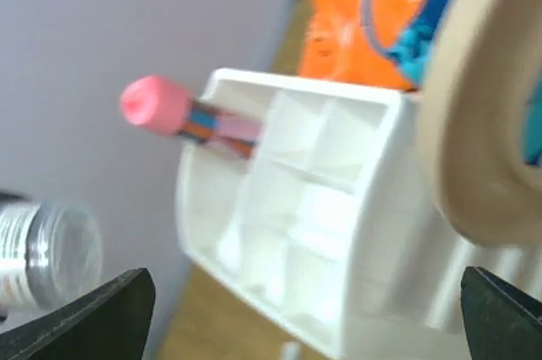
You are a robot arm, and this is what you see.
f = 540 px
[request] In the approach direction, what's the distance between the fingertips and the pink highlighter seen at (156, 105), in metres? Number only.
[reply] 0.239
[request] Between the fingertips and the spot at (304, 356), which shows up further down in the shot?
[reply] the spot at (304, 356)
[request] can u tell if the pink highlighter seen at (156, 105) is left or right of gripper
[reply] left
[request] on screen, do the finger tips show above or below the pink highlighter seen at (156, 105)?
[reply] below
